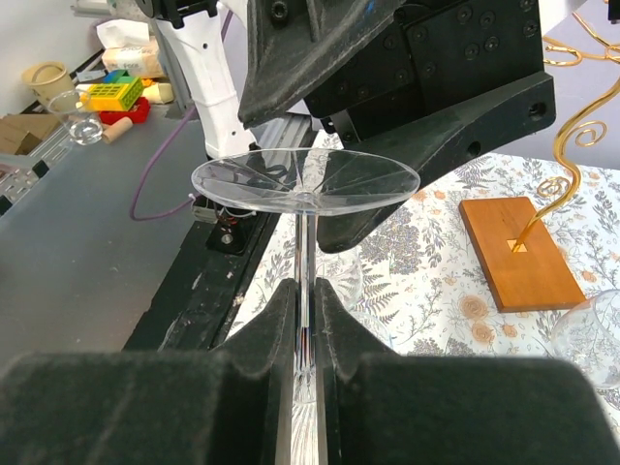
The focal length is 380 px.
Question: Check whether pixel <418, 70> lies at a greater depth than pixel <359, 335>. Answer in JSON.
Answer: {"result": true}

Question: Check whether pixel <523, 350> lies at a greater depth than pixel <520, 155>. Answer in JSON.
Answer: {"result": false}

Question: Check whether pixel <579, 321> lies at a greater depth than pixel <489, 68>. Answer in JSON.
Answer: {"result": true}

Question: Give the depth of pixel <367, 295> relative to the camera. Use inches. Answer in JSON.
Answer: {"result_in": 22.7}

